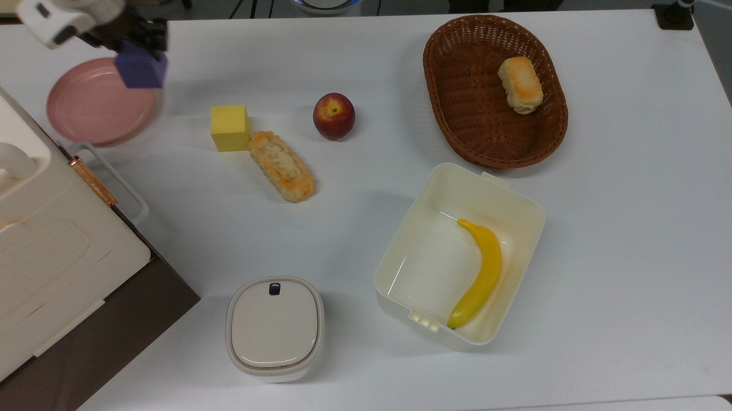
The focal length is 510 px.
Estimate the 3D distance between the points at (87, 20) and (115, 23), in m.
0.05
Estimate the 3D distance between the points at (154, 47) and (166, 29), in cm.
4.7
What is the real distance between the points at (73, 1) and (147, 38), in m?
0.18
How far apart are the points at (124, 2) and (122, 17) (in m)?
0.02
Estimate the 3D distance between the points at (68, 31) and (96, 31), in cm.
5.1
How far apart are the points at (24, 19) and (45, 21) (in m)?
0.03
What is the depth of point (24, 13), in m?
0.62
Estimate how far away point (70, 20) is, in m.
0.62
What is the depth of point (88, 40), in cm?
76.9
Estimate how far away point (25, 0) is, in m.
0.62
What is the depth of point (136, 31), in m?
0.74
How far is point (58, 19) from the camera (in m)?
0.62
